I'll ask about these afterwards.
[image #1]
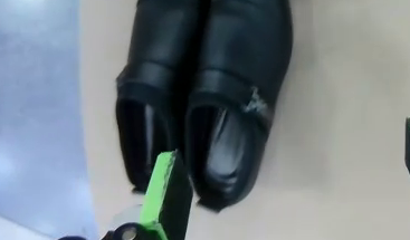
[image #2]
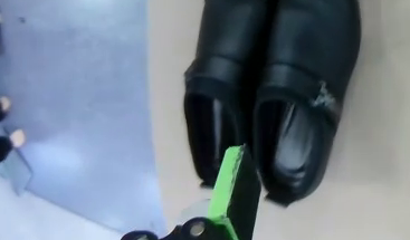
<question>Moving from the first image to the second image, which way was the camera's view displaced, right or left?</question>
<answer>Left</answer>
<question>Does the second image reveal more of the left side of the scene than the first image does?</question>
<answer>Yes</answer>
